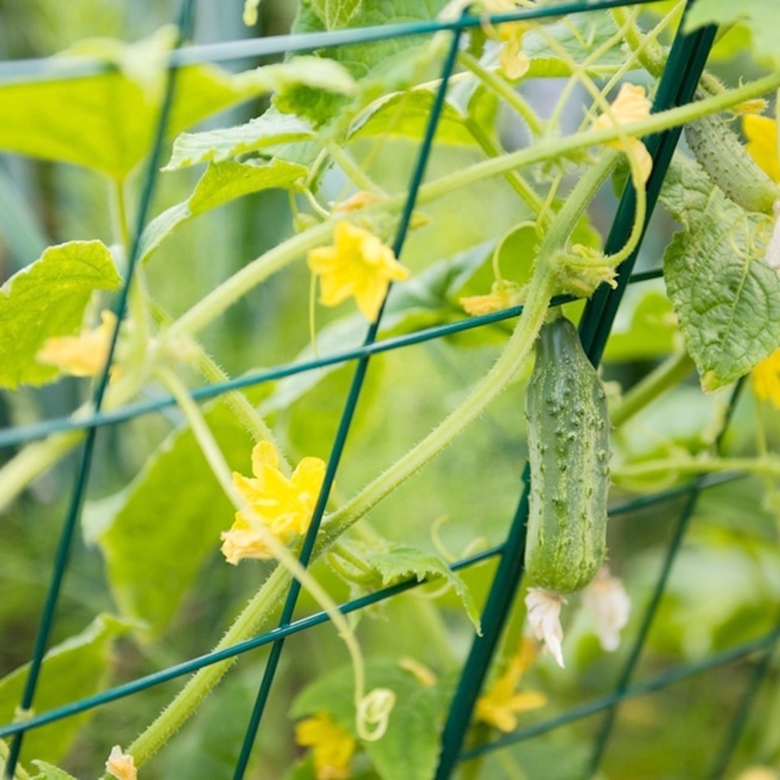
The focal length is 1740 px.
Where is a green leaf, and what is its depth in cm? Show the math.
Pixel: (168, 522)
Edges: (123, 612), (226, 406)
Size in pixels = √((226 − 123)² + (612 − 406)²) = 230 px
Real size ≈ 10.2 cm
Distance from the camera = focal length × real size / size in pixels = 1740 × 10.2 / 230 = 77.2 cm
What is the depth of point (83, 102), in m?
0.426
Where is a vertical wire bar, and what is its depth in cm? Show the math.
Pixel: (656, 596)
Edges: (587, 774), (743, 377)
Size in pixels = √((743 − 587)² + (774 − 377)²) = 427 px
Real size ≈ 18.2 cm
Distance from the camera = focal length × real size / size in pixels = 1740 × 18.2 / 427 = 74.2 cm
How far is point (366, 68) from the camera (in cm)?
51.5
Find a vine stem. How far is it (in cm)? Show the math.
Pixel: (399, 470)
Edges: (137, 760), (615, 157)
Size in pixels = √((615 − 137)² + (760 − 157)²) = 769 px
Real size ≈ 23.9 cm
Distance from the camera = focal length × real size / size in pixels = 1740 × 23.9 / 769 = 54.1 cm
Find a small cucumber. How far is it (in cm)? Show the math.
Pixel: (565, 464)
Edges: (565, 319), (567, 590)
Size in pixels = √((567 − 565)² + (590 − 319)²) = 271 px
Real size ≈ 8.6 cm
Distance from the camera = focal length × real size / size in pixels = 1740 × 8.6 / 271 = 55.2 cm
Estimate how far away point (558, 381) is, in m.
0.544
